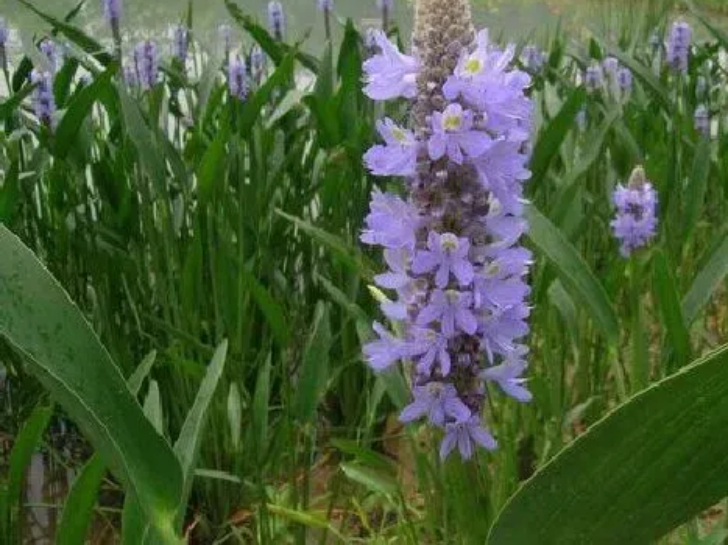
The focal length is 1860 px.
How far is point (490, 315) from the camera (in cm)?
107.1
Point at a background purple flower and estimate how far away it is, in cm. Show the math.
Position in the image: (635, 212)
Edges: (629, 256), (639, 167)
Size in pixels = sqrt((639 - 629)**2 + (256 - 167)**2) = 90 px
True size ~ 7.5 cm
Depth = focal length * true size / size in pixels = 1860 * 7.5 / 90 = 155.0 cm
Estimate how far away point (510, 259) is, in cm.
105.7
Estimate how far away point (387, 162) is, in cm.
103.7
